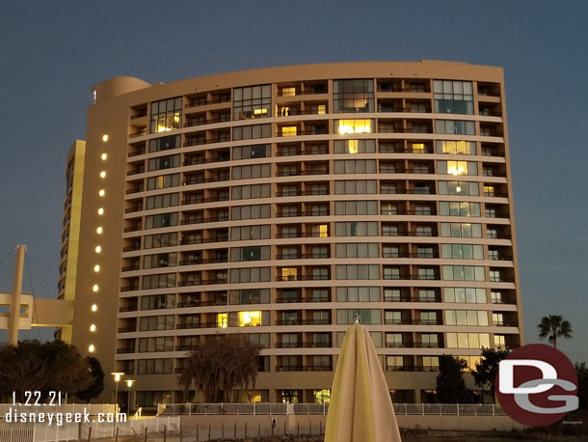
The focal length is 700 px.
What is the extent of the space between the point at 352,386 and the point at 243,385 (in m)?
65.4

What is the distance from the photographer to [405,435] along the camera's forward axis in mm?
54375

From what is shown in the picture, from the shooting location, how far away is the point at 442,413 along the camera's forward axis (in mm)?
62156

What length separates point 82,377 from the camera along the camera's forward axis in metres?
74.2

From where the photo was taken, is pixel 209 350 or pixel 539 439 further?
pixel 209 350

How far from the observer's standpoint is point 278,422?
63.9 meters

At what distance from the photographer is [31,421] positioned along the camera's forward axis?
131ft

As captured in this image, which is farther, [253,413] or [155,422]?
[253,413]

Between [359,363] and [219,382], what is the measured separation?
61422 millimetres

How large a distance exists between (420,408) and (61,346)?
37158 millimetres

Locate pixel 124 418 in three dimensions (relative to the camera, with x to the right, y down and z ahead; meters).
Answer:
(-11.66, 13.59, 48.50)

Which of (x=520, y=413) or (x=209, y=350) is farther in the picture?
(x=209, y=350)

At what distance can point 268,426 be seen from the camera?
6322 centimetres

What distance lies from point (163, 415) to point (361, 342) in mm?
56023

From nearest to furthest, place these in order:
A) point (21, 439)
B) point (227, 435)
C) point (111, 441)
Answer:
point (21, 439) < point (111, 441) < point (227, 435)

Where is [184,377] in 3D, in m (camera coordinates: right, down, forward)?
(-11.86, 16.98, 76.25)

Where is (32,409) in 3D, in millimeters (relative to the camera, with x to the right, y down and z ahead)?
(-16509, 11888, 44375)

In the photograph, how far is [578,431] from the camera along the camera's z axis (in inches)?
1815

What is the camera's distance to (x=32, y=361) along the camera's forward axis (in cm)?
6800

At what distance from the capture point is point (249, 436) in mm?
52094

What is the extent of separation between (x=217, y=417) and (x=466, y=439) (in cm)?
2370

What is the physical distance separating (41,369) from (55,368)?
2937mm

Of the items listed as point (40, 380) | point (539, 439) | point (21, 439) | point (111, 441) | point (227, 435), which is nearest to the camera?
point (21, 439)
